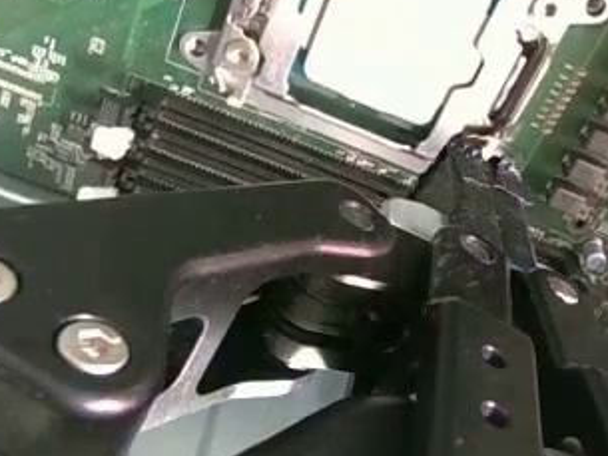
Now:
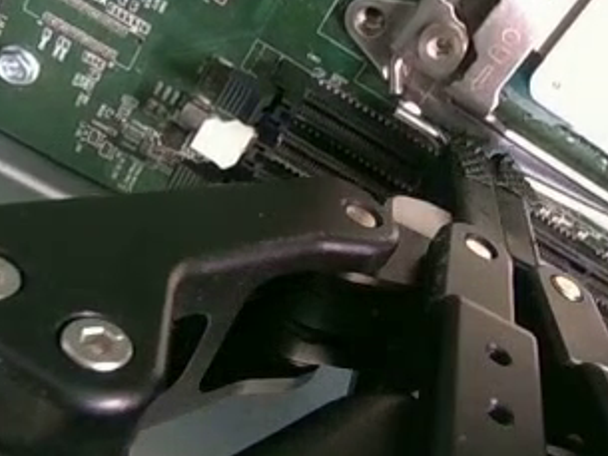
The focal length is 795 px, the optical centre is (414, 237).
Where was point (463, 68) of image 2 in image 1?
[259, 67]
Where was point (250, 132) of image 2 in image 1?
[129, 133]
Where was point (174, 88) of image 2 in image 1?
[83, 114]
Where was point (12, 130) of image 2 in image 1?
out of view
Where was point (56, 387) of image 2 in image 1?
on the gripper
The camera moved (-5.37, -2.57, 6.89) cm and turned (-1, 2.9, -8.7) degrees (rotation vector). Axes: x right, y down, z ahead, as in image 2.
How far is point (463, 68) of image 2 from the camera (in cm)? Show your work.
In image 1: (259, 67)
Lens distortion: small
Corrected for the turn = (259, 67) rotated by (1, -2.9, 8.7) degrees = (245, 26)
Disparity in x = 245 − 463 = -218 px
Pixels from centre = 245 − 414 = -169 px
Depth = (focal length × move right − pixels from centre × move ahead) ÷ disparity = (795 × (-5.37) − (-169) × 6.89) ÷ (-218) = (-4269.15 − (-1164.41)) ÷ (-218) = -3104.74 ÷ (-218) = 14.2 cm
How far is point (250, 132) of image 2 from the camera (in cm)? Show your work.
In image 1: (129, 133)
Lens distortion: small
Corrected for the turn = (129, 133) rotated by (1, -2.9, 8.7) degrees = (103, 71)
Disparity in x = 103 − 250 = -147 px
Pixels from centre = 103 − 414 = -311 px
Depth = (focal length × move right − pixels from centre × move ahead) ÷ disparity = (795 × (-5.37) − (-311) × 6.89) ÷ (-147) = (-4269.15 − (-2142.79)) ÷ (-147) = -2126.36 ÷ (-147) = 14.5 cm
